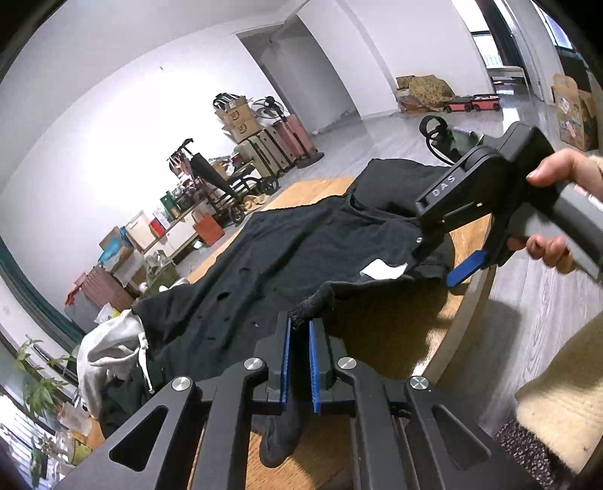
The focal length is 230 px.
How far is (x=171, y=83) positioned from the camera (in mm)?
1968

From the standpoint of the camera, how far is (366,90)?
2.777 meters

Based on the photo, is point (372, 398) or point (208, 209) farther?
point (208, 209)

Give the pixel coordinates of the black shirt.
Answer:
[301,256]

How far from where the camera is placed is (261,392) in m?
0.070

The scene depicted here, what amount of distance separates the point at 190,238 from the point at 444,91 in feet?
11.353

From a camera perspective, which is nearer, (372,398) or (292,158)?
(372,398)

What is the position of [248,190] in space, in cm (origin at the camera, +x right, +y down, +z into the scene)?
(-53.1, -69.5, 230.8)

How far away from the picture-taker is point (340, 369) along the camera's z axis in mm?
77

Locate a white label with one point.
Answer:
(383,271)

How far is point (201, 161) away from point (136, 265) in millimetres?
1205

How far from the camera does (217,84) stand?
90.32 inches

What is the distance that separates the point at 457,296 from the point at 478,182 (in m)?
0.145

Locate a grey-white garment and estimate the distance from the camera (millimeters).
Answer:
[109, 350], 357 millimeters

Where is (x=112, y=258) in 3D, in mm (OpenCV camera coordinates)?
(-1837, 11, 1730)

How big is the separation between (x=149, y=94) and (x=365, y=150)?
105.04 inches

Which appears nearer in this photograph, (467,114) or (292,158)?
(467,114)

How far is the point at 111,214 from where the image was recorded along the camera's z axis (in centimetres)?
197.0

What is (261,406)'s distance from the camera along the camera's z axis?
0.066 m

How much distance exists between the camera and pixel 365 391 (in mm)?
64
